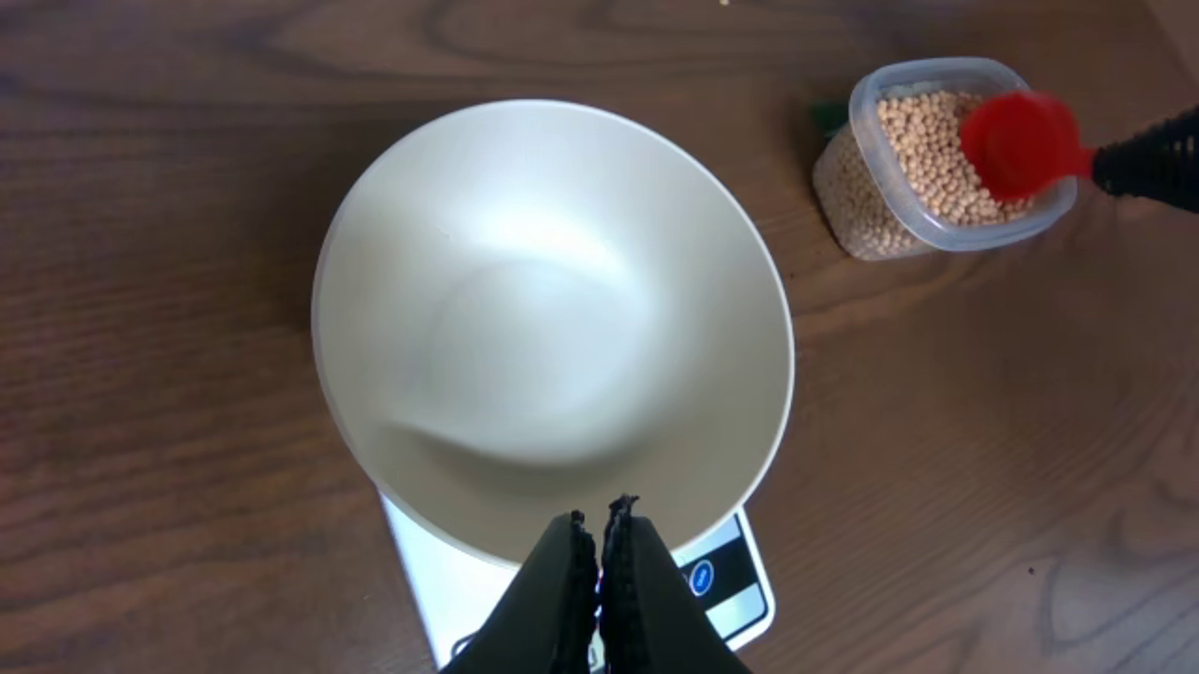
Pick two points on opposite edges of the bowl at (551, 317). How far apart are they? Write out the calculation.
Real span ≈ 16.6 cm
Opposite edges: (315, 352), (786, 304)
Span in the image = √((786 - 315)² + (352 - 304)²) = 473 px
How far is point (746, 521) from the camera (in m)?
0.294
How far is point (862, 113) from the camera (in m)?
0.334
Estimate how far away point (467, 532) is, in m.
0.179
